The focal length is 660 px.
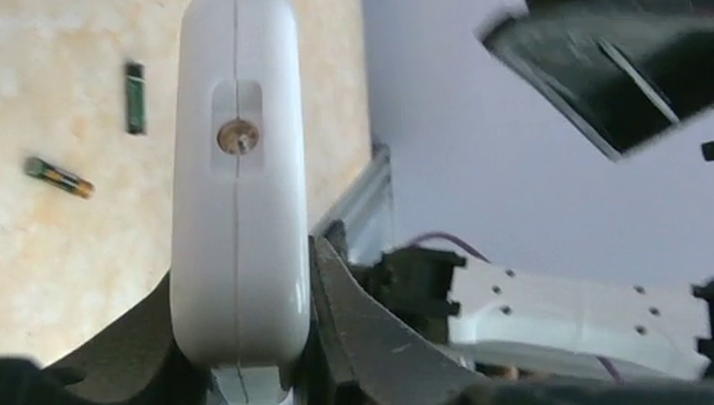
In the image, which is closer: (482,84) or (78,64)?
(78,64)

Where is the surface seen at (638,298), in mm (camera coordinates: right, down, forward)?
(225, 77, 577)

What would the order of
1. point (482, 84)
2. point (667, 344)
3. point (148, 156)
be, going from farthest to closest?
1. point (482, 84)
2. point (667, 344)
3. point (148, 156)

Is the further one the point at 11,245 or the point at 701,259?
the point at 701,259

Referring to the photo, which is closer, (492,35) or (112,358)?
(112,358)

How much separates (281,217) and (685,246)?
2.905 feet

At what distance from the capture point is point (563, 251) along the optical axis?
36.22 inches

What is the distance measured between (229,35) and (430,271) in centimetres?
53.3

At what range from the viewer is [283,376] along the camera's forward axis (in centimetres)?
9.4

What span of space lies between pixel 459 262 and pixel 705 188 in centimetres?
38.8

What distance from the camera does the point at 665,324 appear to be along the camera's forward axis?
561 millimetres

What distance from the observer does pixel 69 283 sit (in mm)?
348

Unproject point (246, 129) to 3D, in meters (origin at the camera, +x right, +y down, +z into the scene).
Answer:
(-0.014, -0.009, 0.084)

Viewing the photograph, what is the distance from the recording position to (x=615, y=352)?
568 mm

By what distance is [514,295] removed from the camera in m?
0.590

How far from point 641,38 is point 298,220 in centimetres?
17.1

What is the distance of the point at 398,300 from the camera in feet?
1.981

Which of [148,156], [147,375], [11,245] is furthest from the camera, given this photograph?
[148,156]

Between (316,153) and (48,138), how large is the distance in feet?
1.263

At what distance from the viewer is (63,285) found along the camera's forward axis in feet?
1.124

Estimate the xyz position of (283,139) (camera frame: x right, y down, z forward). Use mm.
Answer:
(-10, -8, 84)

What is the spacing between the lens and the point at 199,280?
78mm

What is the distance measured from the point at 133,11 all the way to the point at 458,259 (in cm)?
36.4
